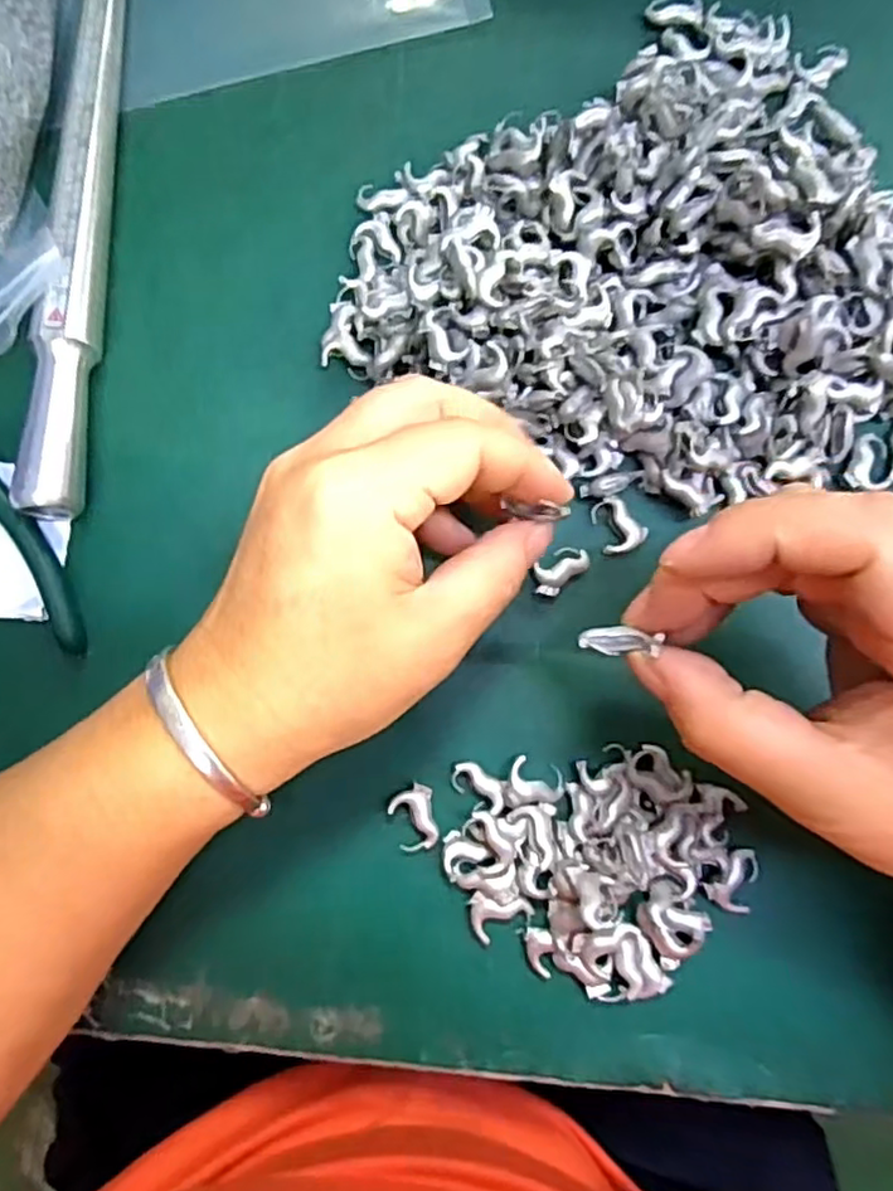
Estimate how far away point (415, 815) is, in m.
0.254
